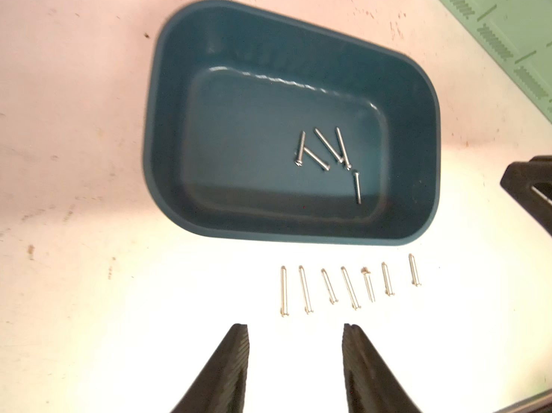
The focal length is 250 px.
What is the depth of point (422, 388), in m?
0.284
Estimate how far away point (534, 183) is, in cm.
16.1
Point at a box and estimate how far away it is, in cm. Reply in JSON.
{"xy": [174, 133], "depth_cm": 21.2}
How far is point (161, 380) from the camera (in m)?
0.212
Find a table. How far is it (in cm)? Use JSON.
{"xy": [51, 172], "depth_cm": 20.0}
